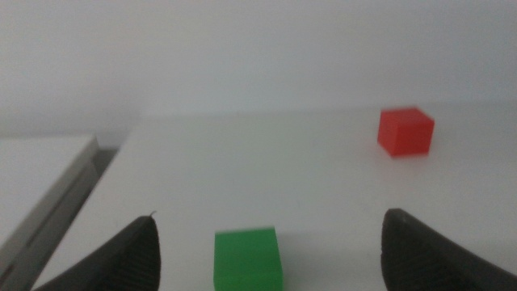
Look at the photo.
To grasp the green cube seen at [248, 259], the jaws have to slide left.
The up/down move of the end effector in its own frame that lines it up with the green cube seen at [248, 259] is 11 centimetres down.
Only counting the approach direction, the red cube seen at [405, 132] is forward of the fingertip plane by 34 centimetres.
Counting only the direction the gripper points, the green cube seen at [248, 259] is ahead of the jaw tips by 12 centimetres.
